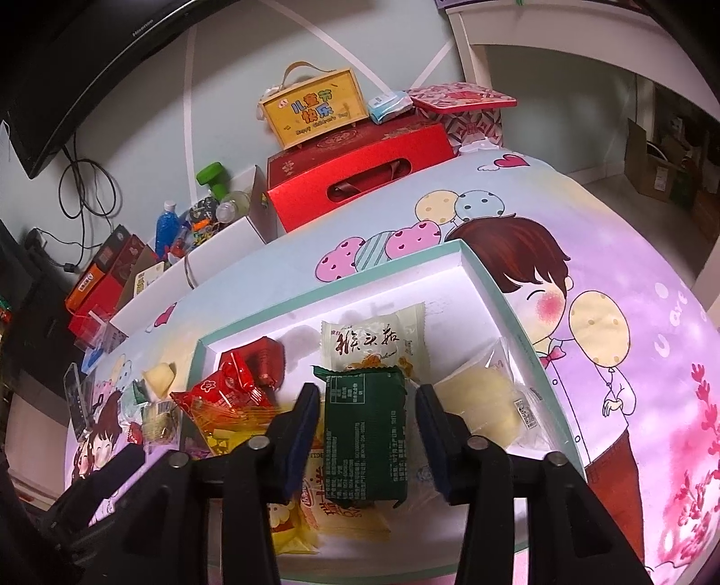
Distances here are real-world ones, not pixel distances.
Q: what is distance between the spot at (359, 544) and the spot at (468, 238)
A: 0.274 metres.
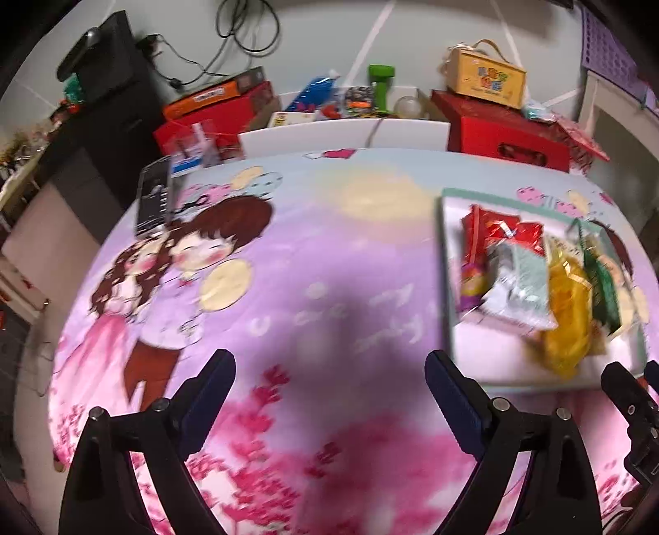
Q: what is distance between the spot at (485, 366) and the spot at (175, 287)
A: 0.332 metres.
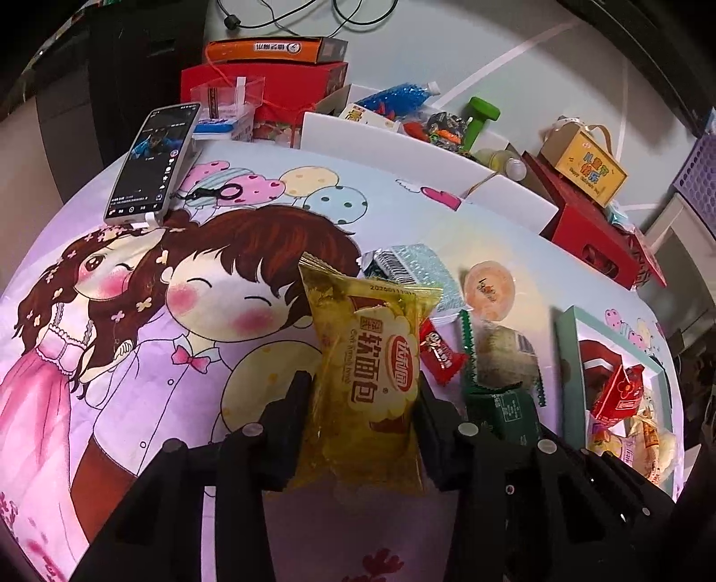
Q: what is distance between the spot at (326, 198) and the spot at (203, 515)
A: 0.268 metres.
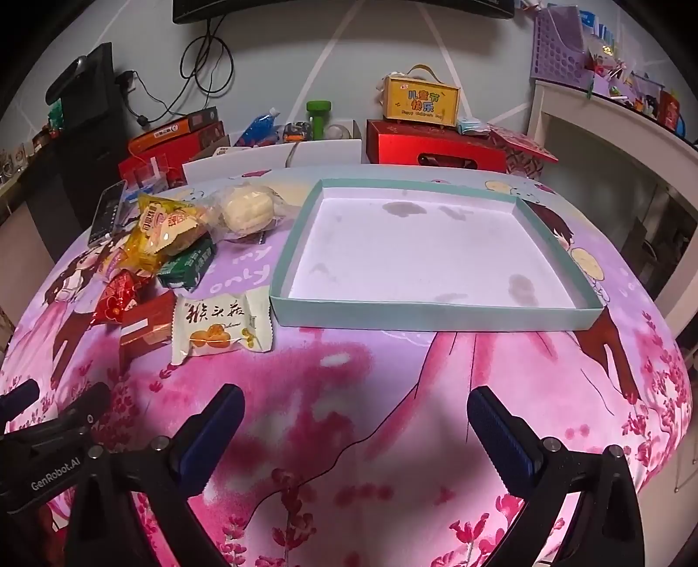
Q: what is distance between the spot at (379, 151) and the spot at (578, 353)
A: 0.526 metres.
